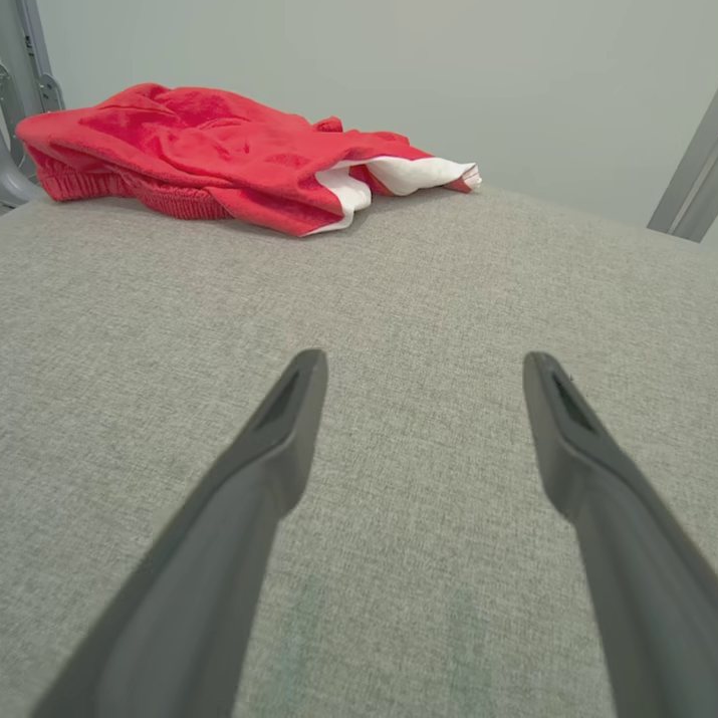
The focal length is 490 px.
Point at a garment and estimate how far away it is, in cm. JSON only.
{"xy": [189, 149], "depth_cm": 31.4}
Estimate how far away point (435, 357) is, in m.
0.228
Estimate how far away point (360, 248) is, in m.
0.287
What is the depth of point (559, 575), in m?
0.165
